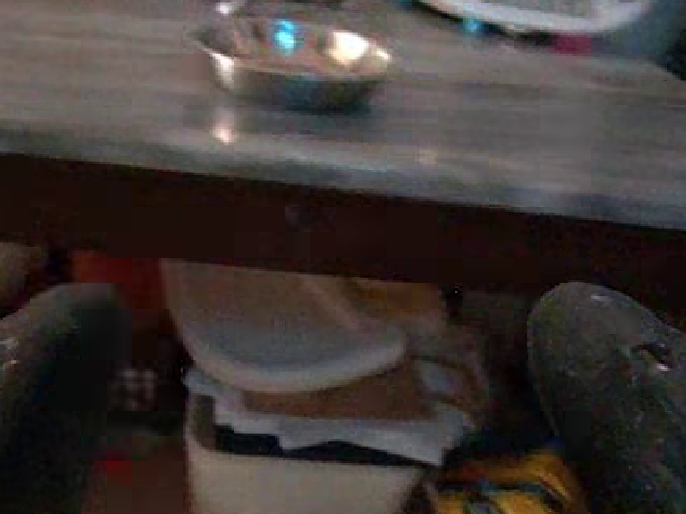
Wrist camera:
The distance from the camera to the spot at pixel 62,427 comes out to seventy-four millimetres.
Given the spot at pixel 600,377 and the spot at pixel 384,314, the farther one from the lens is the spot at pixel 384,314.
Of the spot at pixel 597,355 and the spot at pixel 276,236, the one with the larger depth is the spot at pixel 276,236.
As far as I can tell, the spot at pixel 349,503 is eight hundred thirty-two millimetres from the camera.
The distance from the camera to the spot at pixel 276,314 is eight hundred sixty-eight millimetres.
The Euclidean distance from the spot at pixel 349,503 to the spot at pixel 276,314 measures two hundred sixty-three millimetres.
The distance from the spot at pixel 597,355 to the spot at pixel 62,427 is sixty-six millimetres.
